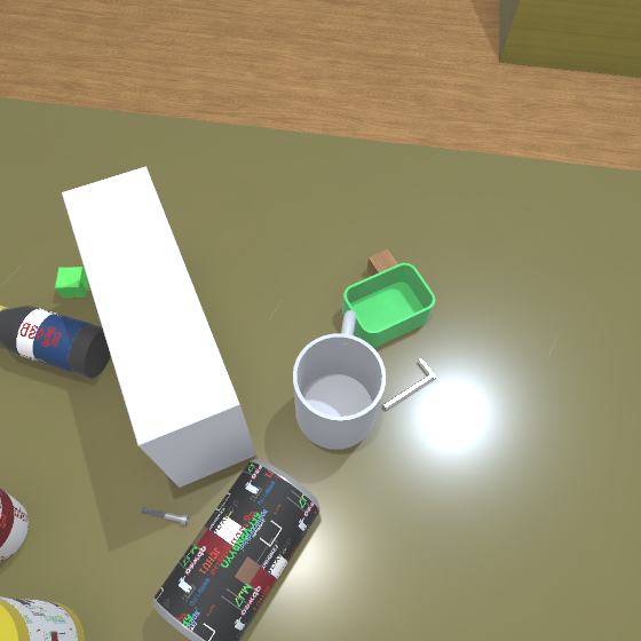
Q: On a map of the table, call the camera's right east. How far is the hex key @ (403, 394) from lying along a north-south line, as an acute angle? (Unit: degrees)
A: 55 deg.
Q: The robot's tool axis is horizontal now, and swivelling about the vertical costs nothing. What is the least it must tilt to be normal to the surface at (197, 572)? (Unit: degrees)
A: 68 deg.
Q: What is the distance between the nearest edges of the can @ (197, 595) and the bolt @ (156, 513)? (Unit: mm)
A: 26 mm.
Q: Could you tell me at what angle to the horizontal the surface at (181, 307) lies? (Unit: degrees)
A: 0 deg.
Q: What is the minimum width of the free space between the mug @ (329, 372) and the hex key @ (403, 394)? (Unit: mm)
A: 6 mm.
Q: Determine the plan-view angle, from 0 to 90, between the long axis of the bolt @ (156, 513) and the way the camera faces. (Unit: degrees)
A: 79 deg.
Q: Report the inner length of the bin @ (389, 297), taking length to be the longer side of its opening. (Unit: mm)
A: 70 mm.
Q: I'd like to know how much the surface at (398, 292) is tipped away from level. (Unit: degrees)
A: 0 deg.
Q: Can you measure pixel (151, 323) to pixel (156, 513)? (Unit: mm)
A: 165 mm.
